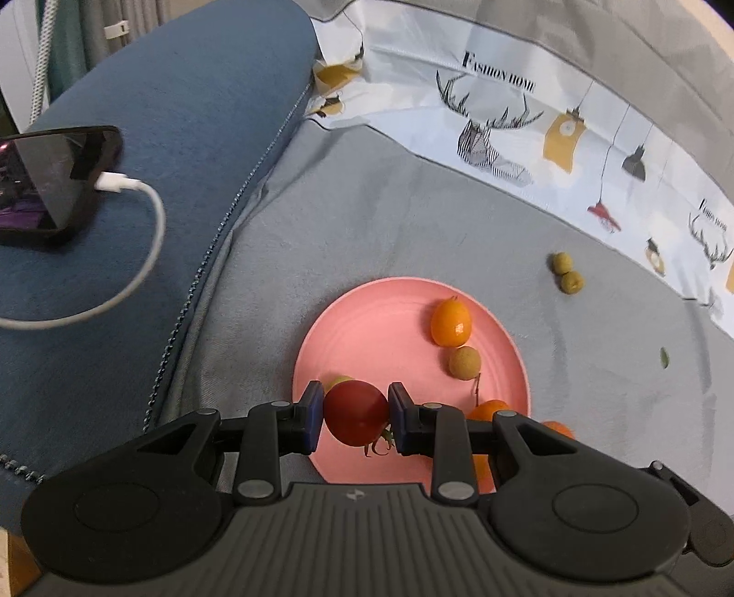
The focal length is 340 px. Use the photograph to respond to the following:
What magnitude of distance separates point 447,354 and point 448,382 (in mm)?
24

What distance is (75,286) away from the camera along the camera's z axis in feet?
0.395

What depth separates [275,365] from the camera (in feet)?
0.821

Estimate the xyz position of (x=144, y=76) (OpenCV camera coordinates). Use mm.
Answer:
(-162, -175, 176)

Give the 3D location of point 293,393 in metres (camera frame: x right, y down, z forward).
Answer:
(-0.045, 0.059, 0.227)

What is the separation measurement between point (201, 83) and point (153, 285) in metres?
0.160

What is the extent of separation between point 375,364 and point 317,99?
0.378m

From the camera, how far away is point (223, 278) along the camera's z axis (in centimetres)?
25.5

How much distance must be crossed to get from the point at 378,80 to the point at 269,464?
21.45 inches

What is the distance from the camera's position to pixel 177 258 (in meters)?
0.204

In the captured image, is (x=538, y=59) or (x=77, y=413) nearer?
(x=77, y=413)

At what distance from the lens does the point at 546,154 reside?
17.76 inches

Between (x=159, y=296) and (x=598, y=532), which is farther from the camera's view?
(x=159, y=296)

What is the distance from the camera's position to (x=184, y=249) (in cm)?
21.0

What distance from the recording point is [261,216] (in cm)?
28.9

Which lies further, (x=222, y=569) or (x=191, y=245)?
(x=191, y=245)

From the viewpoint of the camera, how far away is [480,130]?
0.426 metres
